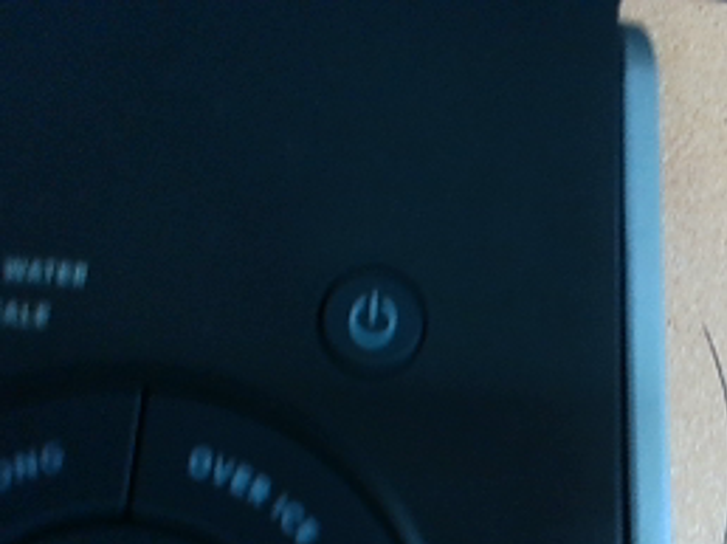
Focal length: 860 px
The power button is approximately 1.2 centimetres in width.
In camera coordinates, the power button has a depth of 10.0 centimetres.
